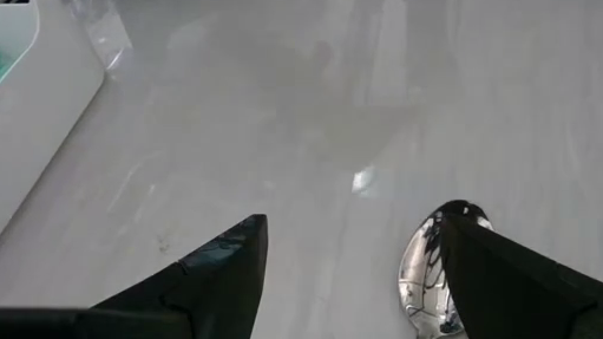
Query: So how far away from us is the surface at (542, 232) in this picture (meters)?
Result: 0.171 m
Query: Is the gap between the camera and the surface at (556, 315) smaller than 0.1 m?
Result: Yes
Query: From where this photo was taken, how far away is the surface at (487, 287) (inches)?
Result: 3.1 in
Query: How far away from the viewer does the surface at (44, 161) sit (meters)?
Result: 0.247 m
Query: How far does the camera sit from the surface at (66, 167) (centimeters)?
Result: 25.2 cm
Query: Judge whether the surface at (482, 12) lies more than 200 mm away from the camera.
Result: Yes
